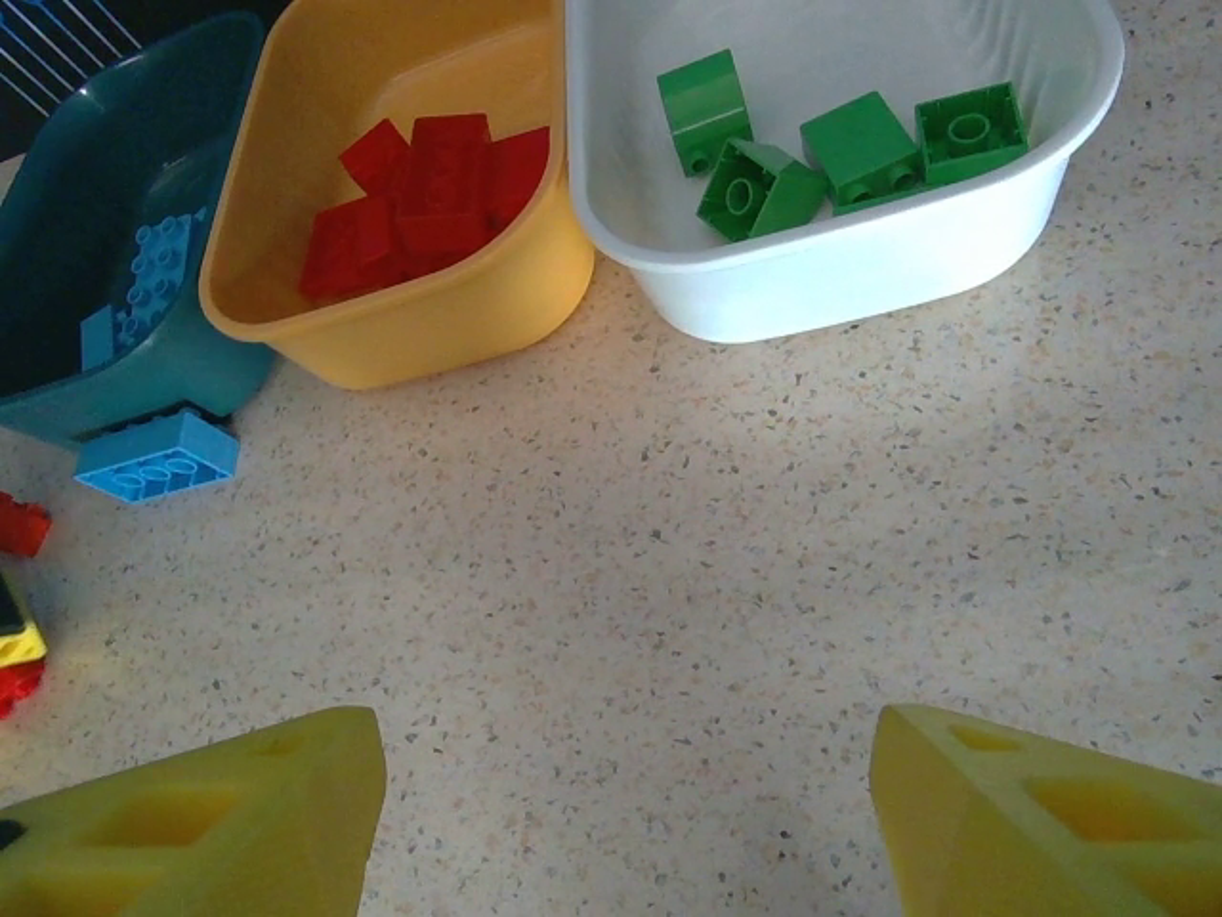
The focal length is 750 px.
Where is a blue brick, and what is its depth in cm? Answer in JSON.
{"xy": [176, 453], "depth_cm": 32.9}
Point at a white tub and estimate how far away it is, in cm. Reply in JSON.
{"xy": [808, 56], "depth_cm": 32.6}
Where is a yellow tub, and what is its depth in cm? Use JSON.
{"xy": [346, 65], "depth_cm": 40.9}
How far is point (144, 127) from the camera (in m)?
0.458
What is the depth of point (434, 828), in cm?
24.2
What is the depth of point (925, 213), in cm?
19.9
